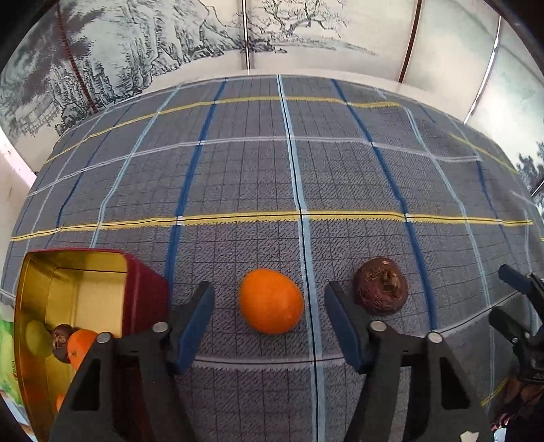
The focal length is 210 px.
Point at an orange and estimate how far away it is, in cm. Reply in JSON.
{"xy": [271, 301], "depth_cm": 10.7}
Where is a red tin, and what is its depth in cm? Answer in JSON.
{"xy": [143, 289], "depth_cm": 10.4}
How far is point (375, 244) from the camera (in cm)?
15.5
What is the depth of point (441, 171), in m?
0.204
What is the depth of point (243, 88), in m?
0.299
